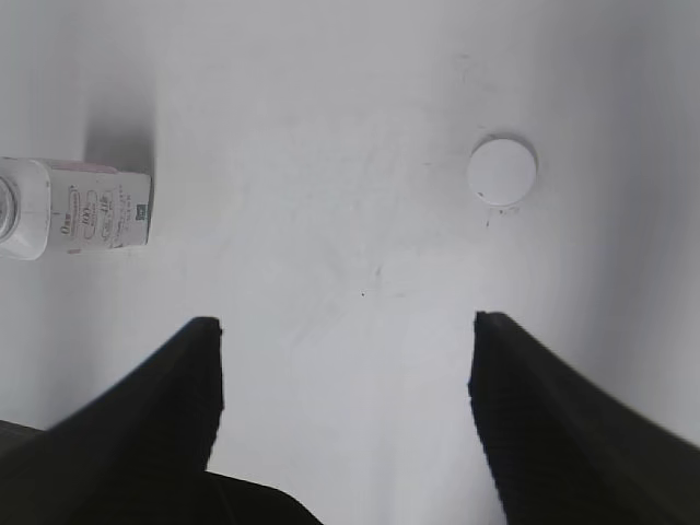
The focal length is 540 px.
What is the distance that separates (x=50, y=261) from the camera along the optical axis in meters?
0.427

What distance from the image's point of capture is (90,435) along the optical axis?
0.075 meters

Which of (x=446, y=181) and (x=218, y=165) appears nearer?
(x=446, y=181)

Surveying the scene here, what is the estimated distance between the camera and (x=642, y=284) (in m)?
0.304

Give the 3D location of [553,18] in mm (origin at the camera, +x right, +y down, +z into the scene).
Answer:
(113, -126, 303)

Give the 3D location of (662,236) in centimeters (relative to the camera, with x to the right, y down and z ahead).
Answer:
(17.1, -0.3, 29.9)

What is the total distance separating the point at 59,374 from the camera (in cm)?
43.6

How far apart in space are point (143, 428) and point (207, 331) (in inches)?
1.18

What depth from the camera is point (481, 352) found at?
111 mm

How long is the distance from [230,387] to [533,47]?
0.301 metres

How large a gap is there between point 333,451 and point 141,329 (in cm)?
17.0

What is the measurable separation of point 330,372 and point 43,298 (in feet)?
0.809

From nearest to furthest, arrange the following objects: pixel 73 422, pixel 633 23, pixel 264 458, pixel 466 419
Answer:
1. pixel 73 422
2. pixel 633 23
3. pixel 466 419
4. pixel 264 458

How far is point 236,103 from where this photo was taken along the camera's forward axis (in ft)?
1.200

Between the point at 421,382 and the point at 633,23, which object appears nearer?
the point at 633,23

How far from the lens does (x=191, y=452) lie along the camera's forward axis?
0.334ft

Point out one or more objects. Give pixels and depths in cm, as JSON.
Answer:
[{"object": "bottle", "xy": [71, 206], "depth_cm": 32.2}, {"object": "cap", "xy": [502, 170], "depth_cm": 31.7}]

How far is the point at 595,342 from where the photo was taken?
315 mm
